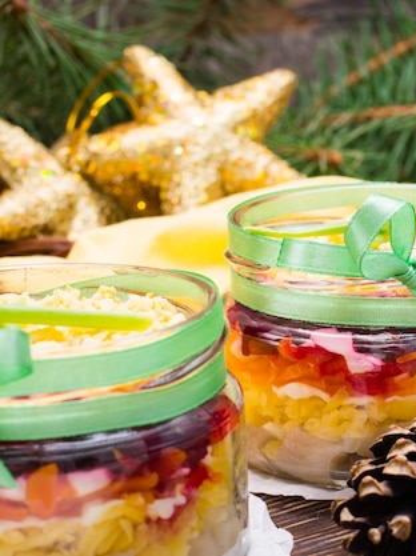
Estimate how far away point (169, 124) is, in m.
0.72
